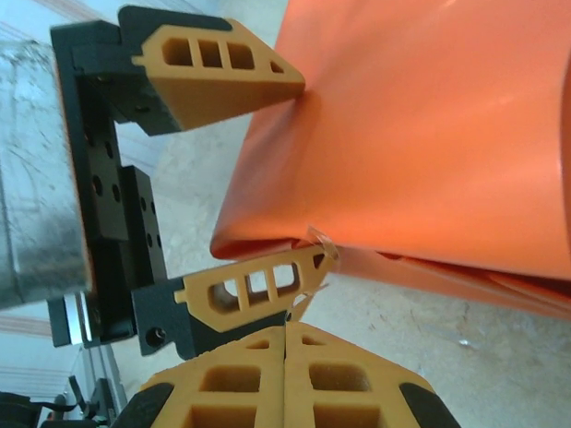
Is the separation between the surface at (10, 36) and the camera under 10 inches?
no
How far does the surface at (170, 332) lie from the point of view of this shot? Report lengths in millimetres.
111 millimetres
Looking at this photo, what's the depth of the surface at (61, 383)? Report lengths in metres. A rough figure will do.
0.66 metres
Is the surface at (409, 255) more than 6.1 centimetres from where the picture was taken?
yes
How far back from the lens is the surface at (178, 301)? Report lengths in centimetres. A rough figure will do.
11 centimetres
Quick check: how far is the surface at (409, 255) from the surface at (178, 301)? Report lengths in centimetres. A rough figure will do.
7 centimetres
